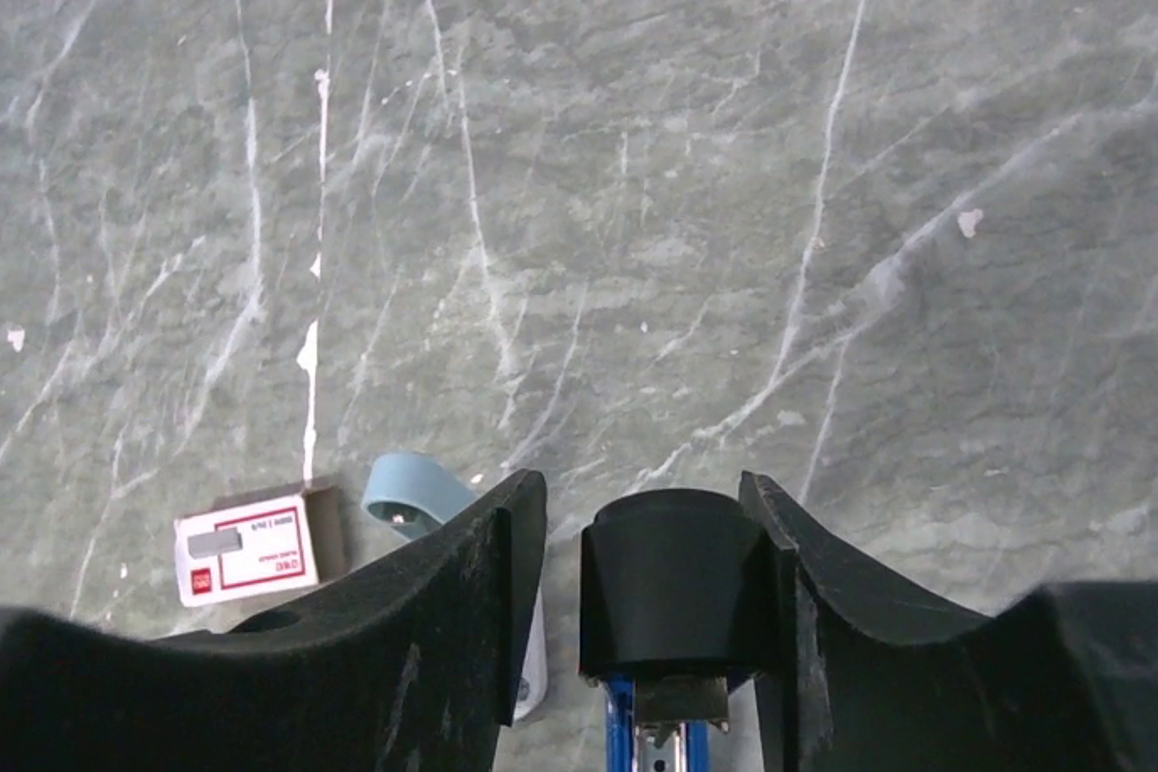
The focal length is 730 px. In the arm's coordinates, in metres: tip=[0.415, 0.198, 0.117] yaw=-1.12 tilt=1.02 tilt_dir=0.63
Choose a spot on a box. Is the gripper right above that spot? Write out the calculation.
Box: at (253, 548)
Going straight down, the gripper lands at: (743, 492)
Gap right in the image ~ -0.194 m
Gap up in the image ~ -0.023 m
Image right, in the arm's axes = (cos(yaw), sin(yaw)) = (cos(-1.12), sin(-1.12)) = (0.436, -0.900)
Image up, in the arm's axes = (-sin(yaw), cos(yaw)) = (0.900, 0.436)
Move = gap right * image right + gap up * image up = -0.194 * (0.436, -0.900) + (-0.023) * (0.900, 0.436) = (-0.105, 0.165) m
New position = tip + move = (0.415, 0.198) + (-0.105, 0.165) = (0.310, 0.363) m
Length of the move = sqrt((-0.105)**2 + 0.165**2) = 0.196 m
Lined up (within 0.02 m)? 0.196 >= 0.02, so no
